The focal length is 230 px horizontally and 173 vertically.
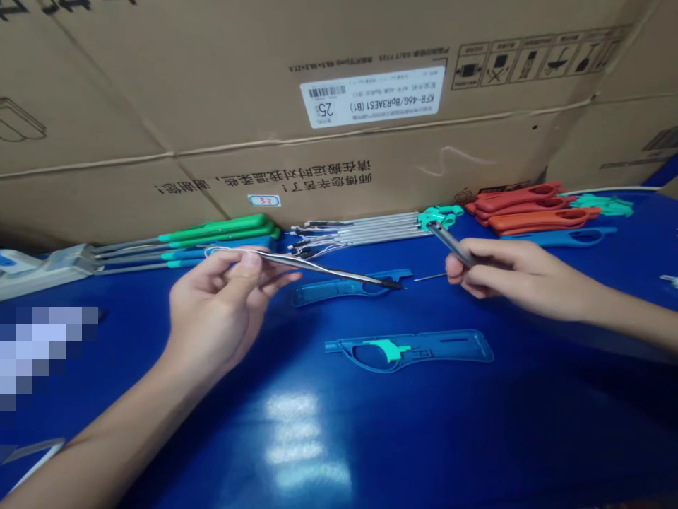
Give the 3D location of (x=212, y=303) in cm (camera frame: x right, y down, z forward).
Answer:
(-8.5, 4.4, 16.2)

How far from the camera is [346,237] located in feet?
1.161

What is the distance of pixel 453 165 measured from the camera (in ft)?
1.017

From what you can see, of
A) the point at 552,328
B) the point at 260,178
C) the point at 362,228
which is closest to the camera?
the point at 552,328

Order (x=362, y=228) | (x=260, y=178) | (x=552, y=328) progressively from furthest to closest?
(x=362, y=228) > (x=260, y=178) > (x=552, y=328)

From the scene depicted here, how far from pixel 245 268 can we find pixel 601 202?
0.536 meters

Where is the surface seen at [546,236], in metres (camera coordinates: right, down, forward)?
(0.285, -0.033, 0.286)

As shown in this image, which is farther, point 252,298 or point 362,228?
point 362,228

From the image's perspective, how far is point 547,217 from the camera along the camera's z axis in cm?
28.7

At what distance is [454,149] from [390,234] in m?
0.170

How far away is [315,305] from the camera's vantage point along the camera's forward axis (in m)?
0.270

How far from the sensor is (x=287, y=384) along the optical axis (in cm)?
21.6

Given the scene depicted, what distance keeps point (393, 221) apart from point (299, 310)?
23.3 centimetres

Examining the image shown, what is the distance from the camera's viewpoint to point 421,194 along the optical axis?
355 millimetres

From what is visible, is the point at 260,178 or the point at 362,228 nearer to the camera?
the point at 260,178

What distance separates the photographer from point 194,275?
18.7 centimetres

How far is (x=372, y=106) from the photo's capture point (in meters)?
0.241

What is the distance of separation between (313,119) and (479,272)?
0.873ft

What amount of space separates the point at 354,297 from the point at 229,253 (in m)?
0.148

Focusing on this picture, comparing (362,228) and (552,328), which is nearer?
(552,328)

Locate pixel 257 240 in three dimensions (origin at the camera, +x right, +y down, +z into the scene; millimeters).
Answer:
(-117, -26, 341)

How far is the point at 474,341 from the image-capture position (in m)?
0.204

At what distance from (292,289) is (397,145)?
27.4 cm
